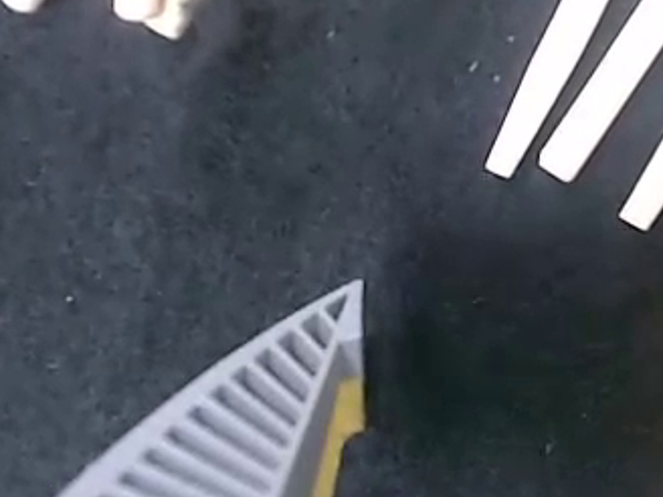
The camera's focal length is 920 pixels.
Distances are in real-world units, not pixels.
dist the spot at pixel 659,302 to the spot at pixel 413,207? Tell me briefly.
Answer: approx 3.9 cm
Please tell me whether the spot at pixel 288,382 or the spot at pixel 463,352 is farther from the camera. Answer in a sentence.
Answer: That would be the spot at pixel 463,352.
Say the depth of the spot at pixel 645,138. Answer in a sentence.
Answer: It's about 12.8 cm away.
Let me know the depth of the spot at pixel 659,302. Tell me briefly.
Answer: 13.2 cm, roughly.
